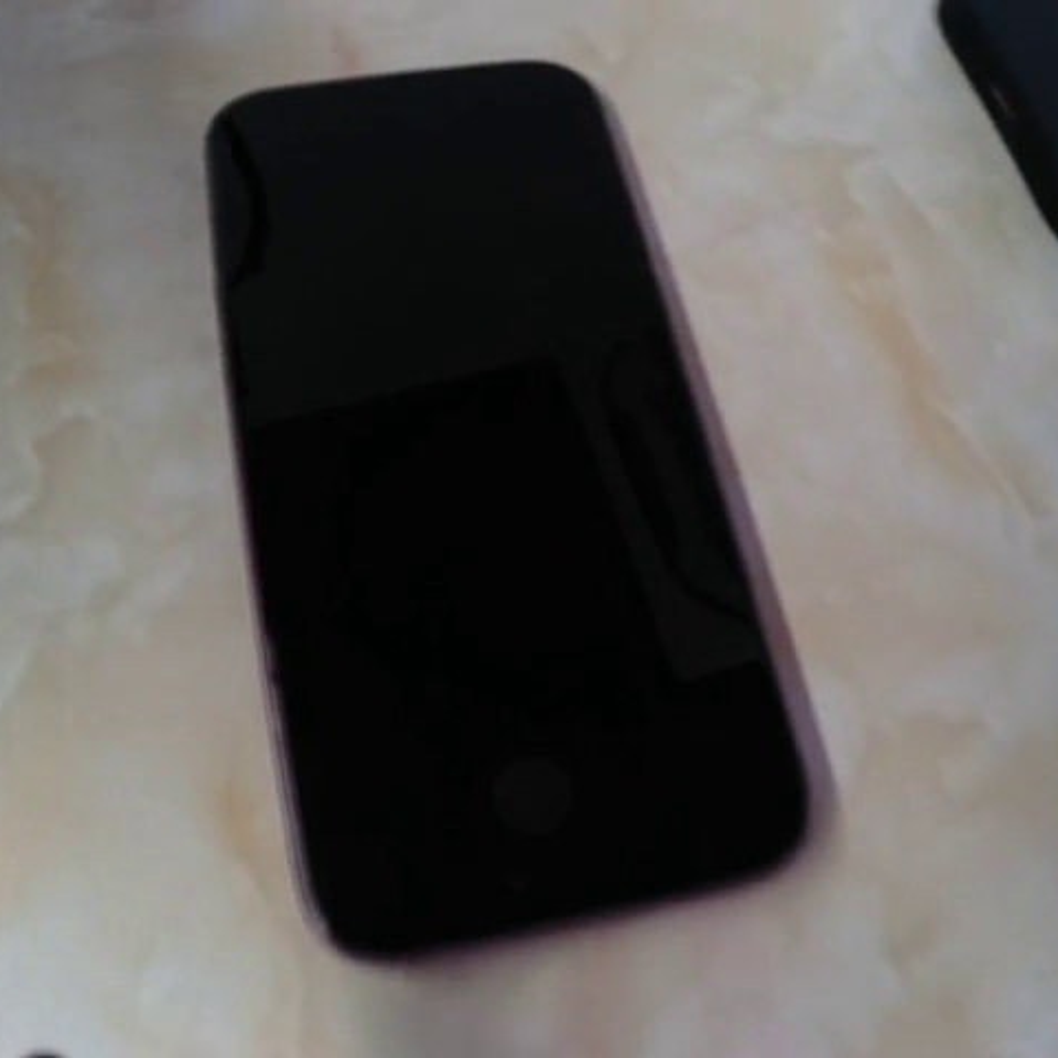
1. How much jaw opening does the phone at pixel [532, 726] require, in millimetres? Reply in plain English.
The real width of the phone at pixel [532, 726] is roughly 70 millimetres.
